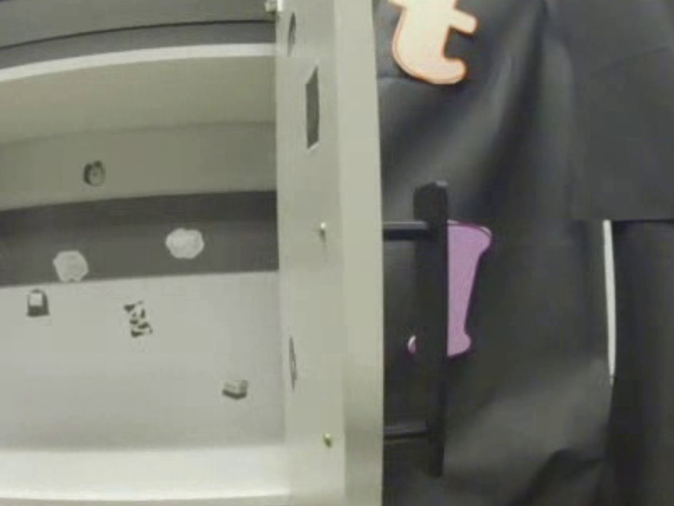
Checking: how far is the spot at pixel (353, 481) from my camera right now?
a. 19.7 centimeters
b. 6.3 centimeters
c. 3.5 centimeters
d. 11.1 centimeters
a
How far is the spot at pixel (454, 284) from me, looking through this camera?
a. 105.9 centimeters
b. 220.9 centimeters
a
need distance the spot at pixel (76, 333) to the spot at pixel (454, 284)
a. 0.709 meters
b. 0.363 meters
a
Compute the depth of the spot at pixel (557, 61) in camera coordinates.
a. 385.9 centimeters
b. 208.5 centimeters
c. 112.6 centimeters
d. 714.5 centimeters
c
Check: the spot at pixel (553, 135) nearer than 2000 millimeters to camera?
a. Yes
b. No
a
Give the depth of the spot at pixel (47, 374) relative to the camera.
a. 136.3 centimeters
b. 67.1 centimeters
b
